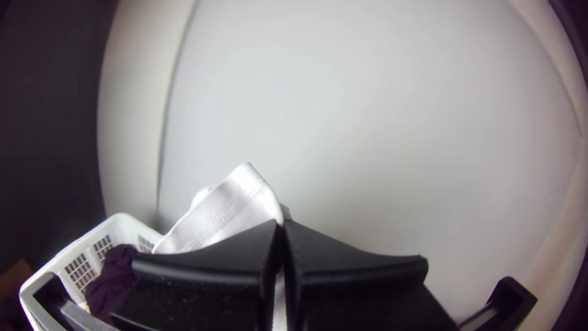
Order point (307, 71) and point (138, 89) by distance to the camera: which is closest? Point (307, 71).
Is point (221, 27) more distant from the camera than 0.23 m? Yes.
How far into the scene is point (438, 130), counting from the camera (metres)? Around 0.411 m.
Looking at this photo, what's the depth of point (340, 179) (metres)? Around 0.538 m.
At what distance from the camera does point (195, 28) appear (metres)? Around 0.533 m.
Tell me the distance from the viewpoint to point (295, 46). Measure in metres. Around 0.473 m.
